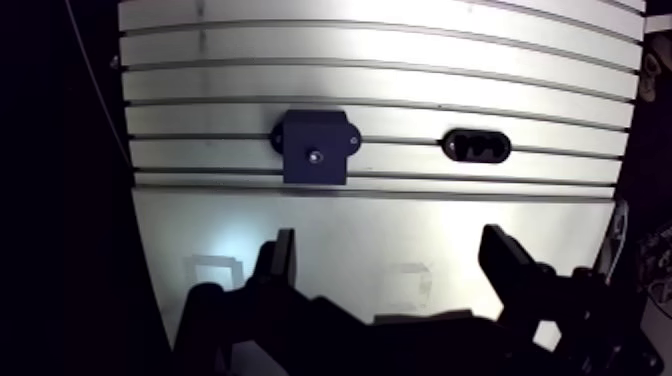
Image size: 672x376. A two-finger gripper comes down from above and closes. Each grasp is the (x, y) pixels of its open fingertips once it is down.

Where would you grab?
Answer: [[477, 167], [480, 128]]

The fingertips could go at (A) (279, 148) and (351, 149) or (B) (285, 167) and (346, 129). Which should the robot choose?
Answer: A

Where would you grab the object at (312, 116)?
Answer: [[278, 146], [353, 147]]

